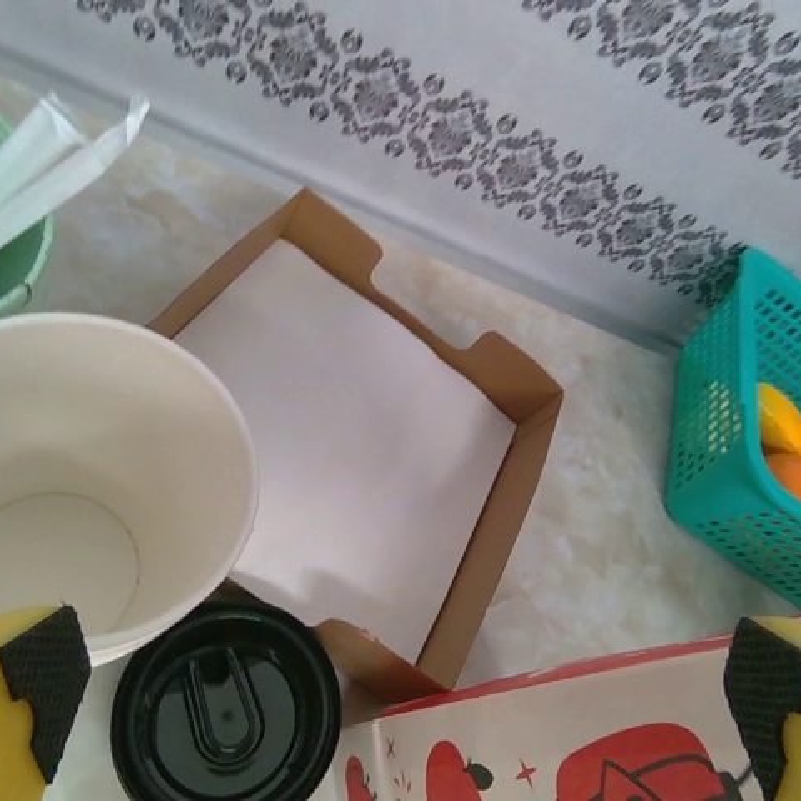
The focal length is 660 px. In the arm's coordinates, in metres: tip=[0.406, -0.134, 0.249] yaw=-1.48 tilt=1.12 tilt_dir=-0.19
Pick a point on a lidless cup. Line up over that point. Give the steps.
Lidless cup: pixel (62, 451)
Going straight down, the gripper lands at: (129, 761)
Offset right in the picture ≈ -0.053 m
Offset up in the picture ≈ 0.087 m
Picture right, in the arm's axes = (cos(yaw), sin(yaw)) = (cos(-1.48), sin(-1.48)) = (0.091, -0.996)
Picture up, in the arm's axes = (-sin(yaw), cos(yaw)) = (0.996, 0.091)
Move = offset right × picture right + offset up × picture up = -0.053 × (0.091, -0.996) + 0.087 × (0.996, 0.091) = (0.082, 0.061) m
Target = tip + move = (0.406, -0.134) + (0.082, 0.061) = (0.488, -0.073) m
Distance to move = √(0.082² + 0.061²) = 0.102 m
Lined up to begin with (within 0.02 m)? 0.102 ≥ 0.02, so no
